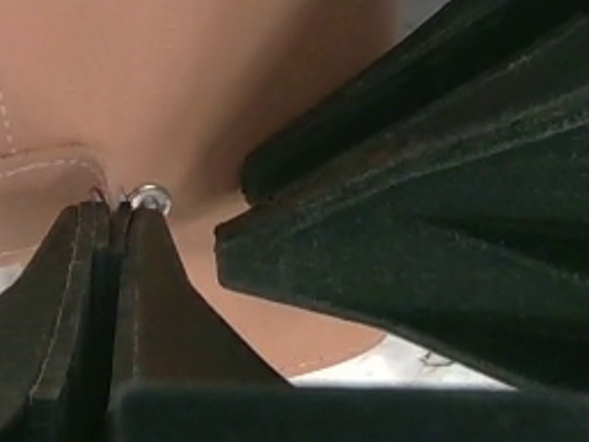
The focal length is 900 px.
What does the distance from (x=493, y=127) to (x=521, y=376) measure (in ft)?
0.145

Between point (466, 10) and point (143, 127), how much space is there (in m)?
0.056

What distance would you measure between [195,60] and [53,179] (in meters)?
0.032

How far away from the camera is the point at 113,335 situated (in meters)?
0.099

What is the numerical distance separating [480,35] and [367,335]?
7.7 centimetres

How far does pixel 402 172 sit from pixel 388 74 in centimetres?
2.7

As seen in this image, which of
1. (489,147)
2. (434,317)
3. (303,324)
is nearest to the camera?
(489,147)

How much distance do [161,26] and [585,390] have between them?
8.3 cm

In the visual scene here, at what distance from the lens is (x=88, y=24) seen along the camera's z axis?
13.9cm

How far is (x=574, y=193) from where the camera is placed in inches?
4.87

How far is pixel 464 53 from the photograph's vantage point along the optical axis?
0.465 feet

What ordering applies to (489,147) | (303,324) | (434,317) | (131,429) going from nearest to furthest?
(131,429) → (489,147) → (434,317) → (303,324)

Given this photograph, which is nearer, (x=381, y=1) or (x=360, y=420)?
(x=360, y=420)

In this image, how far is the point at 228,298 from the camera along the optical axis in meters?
0.178

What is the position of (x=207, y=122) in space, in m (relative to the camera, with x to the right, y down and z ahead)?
(-0.015, -0.017, 0.156)

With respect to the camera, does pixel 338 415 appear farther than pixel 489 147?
No

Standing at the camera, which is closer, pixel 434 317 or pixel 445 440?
pixel 445 440

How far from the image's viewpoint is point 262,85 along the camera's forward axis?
15.6 cm

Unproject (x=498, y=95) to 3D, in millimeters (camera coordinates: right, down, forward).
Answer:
(25, -16, 117)

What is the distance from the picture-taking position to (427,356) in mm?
243

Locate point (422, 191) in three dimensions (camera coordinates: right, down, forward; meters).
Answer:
(0.017, -0.004, 0.128)

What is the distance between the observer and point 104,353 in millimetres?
96

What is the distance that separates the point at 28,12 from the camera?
13.5 centimetres
